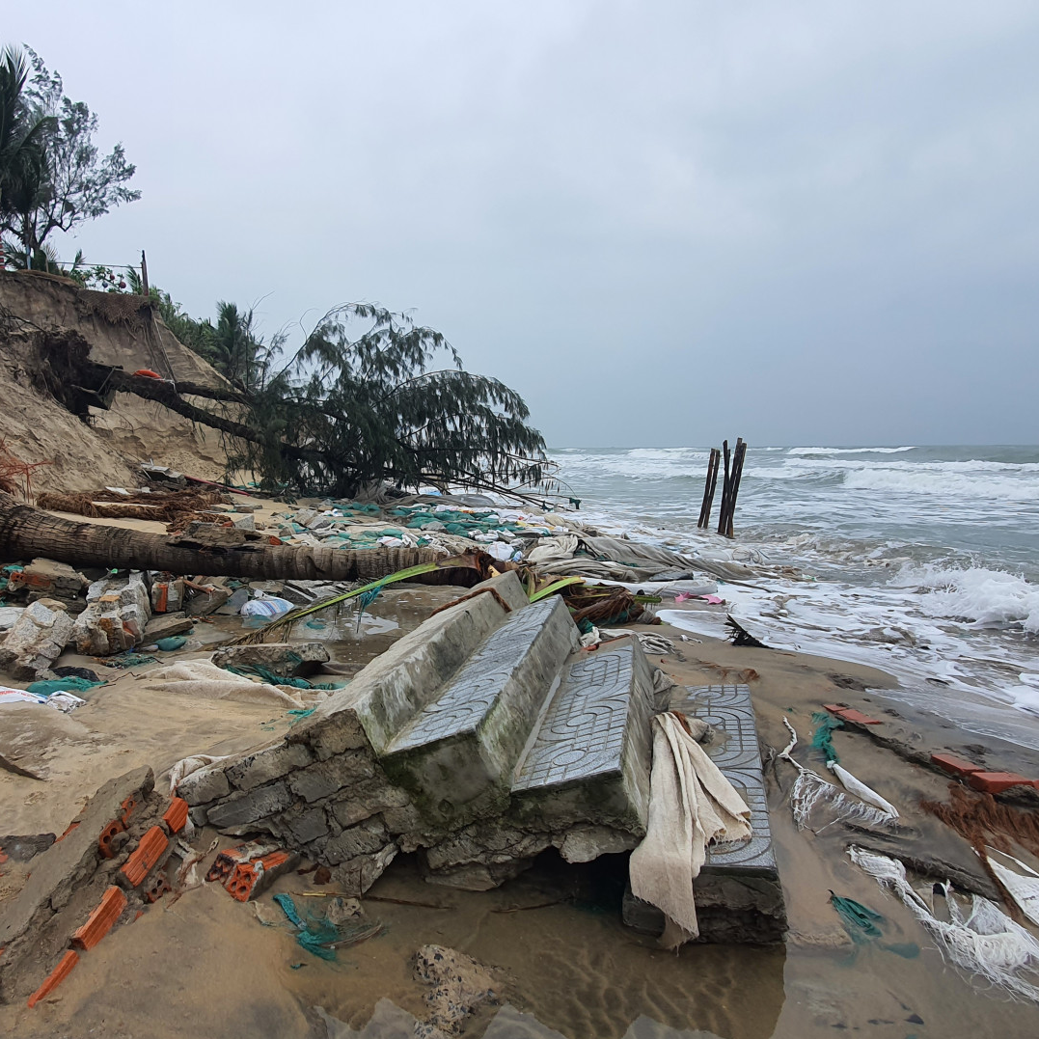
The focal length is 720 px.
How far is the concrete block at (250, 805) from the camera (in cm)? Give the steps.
Edge pixels: (209, 822), (289, 792)
Real size ≈ 28.1 cm
Apparent size = √((289 - 209)² + (822 - 792)²) = 85 px
Distance = focal length · real size / apparent size = 720 · 28.1 / 85 = 238.0 cm
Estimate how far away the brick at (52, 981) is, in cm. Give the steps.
Edge pixels: (76, 952), (30, 1007)
Real size ≈ 18.3 cm
Apparent size = √((76 - 30)² + (1007 - 952)²) = 72 px
Distance = focal length · real size / apparent size = 720 · 18.3 / 72 = 183.0 cm
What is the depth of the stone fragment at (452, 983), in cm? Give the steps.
Edge pixels: (420, 948), (473, 1010)
Real size ≈ 22.4 cm
Apparent size = √((473 - 420)² + (1010 - 948)²) = 82 px
Distance = focal length · real size / apparent size = 720 · 22.4 / 82 = 196.7 cm
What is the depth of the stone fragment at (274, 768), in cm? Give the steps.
Edge pixels: (228, 780), (307, 749)
Real size ≈ 27.7 cm
Apparent size = √((307 - 228)² + (780 - 749)²) = 85 px
Distance = focal length · real size / apparent size = 720 · 27.7 / 85 = 234.6 cm
